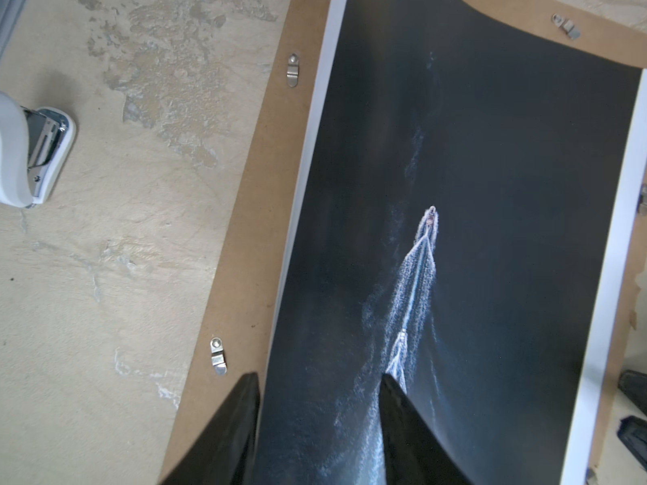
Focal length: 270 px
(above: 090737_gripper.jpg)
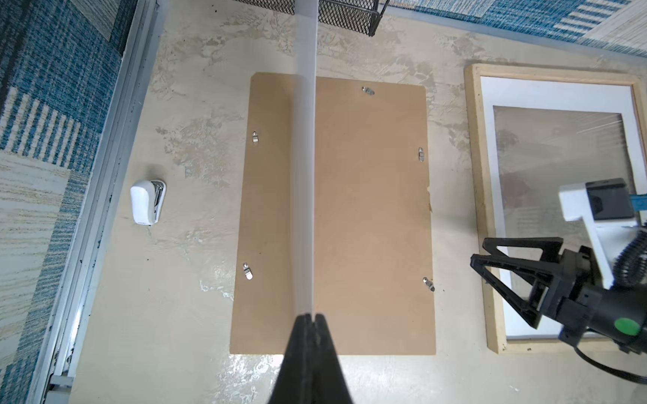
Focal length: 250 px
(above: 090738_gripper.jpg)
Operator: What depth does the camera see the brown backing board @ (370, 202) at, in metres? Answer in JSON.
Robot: {"estimate_m": 0.409}
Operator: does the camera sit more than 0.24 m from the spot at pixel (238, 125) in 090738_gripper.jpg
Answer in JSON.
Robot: {"estimate": true}
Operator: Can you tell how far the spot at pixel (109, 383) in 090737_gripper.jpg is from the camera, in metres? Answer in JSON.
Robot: {"estimate_m": 0.183}
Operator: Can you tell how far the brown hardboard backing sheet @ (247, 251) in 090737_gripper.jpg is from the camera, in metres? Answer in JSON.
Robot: {"estimate_m": 0.189}
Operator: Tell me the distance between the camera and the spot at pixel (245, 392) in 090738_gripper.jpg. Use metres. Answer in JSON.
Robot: {"estimate_m": 0.361}
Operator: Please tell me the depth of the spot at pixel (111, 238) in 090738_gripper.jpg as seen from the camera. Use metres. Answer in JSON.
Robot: {"estimate_m": 0.354}
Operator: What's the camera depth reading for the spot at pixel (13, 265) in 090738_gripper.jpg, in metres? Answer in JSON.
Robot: {"estimate_m": 0.305}
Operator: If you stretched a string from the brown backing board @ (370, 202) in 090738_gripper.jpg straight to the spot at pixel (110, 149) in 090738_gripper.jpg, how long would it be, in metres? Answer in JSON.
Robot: {"estimate_m": 0.425}
